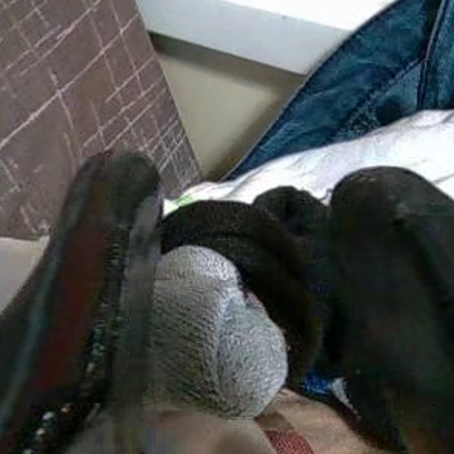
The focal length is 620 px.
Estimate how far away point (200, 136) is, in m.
0.423
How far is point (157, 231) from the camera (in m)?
0.091
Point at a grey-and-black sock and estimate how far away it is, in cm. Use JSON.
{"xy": [211, 325], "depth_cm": 9.4}
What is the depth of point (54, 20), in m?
0.321
